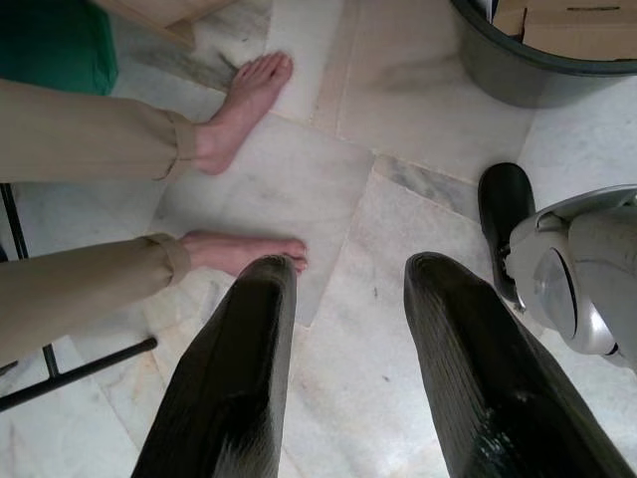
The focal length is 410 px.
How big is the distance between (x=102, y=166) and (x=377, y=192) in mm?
387

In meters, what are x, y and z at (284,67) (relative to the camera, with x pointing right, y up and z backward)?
(-0.061, 0.273, -0.653)

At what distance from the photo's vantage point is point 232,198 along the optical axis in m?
0.72

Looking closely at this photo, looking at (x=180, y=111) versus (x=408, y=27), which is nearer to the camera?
(x=408, y=27)

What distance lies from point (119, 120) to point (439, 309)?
0.50 meters

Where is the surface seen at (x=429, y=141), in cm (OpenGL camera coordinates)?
(16.4, 14.3, -61.3)

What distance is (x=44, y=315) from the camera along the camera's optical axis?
1.513 feet

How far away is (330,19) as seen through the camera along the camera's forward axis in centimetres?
63.8

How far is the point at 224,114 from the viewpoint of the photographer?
0.64 meters

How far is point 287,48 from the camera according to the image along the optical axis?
665 millimetres

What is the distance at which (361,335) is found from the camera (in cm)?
65.5

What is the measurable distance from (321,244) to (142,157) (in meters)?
0.30

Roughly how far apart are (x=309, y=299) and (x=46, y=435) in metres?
0.76

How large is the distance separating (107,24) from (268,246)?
550 millimetres

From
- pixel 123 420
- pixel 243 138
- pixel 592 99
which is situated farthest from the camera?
pixel 123 420

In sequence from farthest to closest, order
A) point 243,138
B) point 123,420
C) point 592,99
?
point 123,420 > point 243,138 > point 592,99

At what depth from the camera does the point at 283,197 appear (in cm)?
69.0

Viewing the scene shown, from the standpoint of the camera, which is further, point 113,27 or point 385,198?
point 113,27

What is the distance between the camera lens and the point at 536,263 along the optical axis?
11.75 inches

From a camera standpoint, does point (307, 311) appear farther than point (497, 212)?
Yes

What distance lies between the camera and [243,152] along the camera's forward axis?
0.71 metres

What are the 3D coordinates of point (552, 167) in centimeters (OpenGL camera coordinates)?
(32.7, 9.6, -56.6)

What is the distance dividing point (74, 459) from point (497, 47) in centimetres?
113.5
